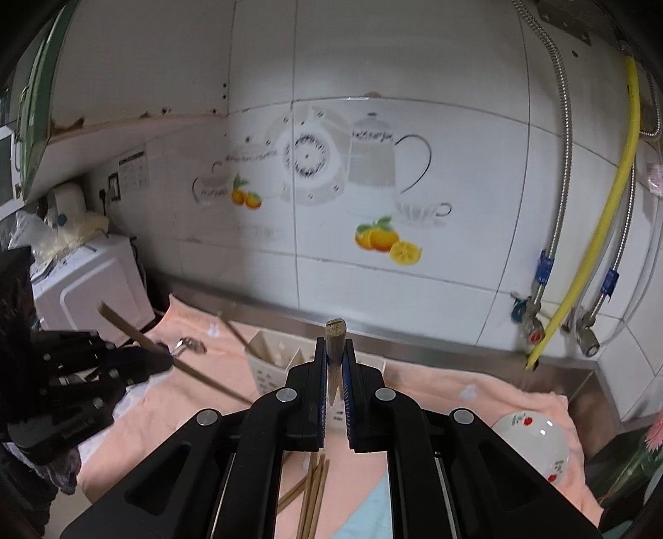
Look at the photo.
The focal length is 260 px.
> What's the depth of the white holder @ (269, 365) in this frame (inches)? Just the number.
13
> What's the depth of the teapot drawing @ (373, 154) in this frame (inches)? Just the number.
12
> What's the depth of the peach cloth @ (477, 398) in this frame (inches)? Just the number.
15
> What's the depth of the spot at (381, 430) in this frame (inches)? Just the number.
3
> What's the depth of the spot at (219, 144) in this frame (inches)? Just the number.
14
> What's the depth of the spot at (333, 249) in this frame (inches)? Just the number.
15
